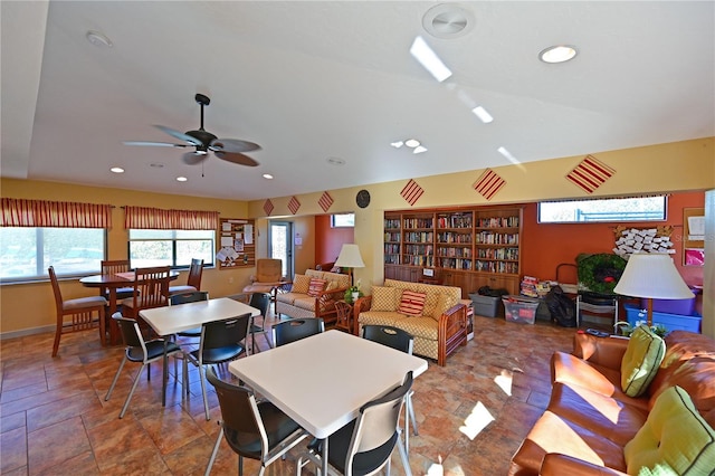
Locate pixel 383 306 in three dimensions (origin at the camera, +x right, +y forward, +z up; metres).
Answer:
(0.38, 4.23, -1.00)

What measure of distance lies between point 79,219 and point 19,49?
461 cm

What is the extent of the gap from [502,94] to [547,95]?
0.31 meters

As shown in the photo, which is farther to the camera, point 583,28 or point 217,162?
point 217,162

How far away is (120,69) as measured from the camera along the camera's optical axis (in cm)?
212

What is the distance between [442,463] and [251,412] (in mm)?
1394

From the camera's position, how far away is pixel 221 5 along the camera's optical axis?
4.81 feet

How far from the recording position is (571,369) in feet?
7.43

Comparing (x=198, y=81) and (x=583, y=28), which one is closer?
(x=583, y=28)

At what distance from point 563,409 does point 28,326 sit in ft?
22.6

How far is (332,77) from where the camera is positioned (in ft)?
6.93

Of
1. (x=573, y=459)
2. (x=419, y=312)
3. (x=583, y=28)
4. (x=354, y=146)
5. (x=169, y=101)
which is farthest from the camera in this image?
(x=419, y=312)

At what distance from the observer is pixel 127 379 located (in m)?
3.05

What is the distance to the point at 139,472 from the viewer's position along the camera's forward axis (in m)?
1.87

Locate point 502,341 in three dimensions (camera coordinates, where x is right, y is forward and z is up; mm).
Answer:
(2111, 4242, -1508)

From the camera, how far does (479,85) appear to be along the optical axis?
206cm

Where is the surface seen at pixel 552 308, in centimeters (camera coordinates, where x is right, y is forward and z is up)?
(332, 495, -121)

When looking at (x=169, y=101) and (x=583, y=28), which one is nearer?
(x=583, y=28)

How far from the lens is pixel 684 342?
6.74 ft

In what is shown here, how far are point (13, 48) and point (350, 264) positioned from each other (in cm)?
347

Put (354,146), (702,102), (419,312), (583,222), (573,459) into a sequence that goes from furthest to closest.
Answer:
(583,222) → (419,312) → (354,146) → (702,102) → (573,459)

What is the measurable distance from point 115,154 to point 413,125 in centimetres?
380

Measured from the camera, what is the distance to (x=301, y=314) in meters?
4.86
